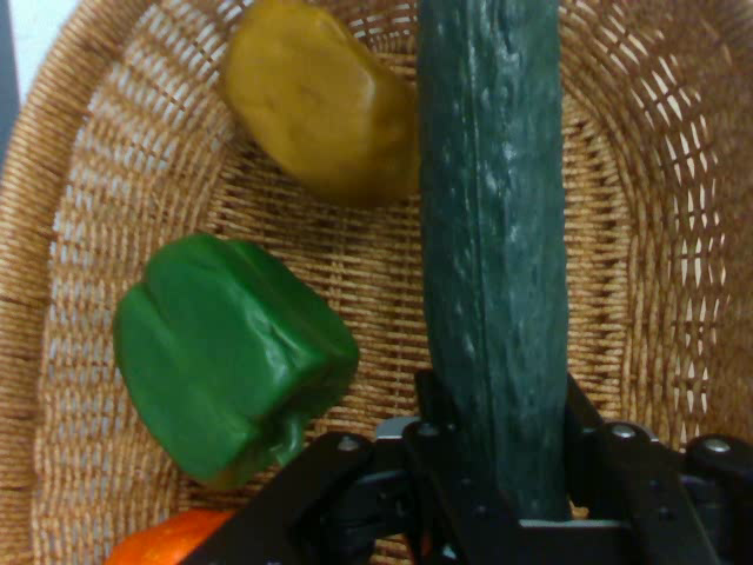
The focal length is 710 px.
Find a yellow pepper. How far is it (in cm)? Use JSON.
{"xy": [324, 100], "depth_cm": 24.7}
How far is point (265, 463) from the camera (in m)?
0.25
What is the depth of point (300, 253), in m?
0.30
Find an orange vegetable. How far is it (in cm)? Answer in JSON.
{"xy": [170, 538], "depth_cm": 25.2}
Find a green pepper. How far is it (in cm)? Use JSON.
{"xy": [230, 359], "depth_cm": 23.2}
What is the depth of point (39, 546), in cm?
26.5
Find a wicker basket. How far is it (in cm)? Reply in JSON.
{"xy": [659, 212], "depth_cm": 25.8}
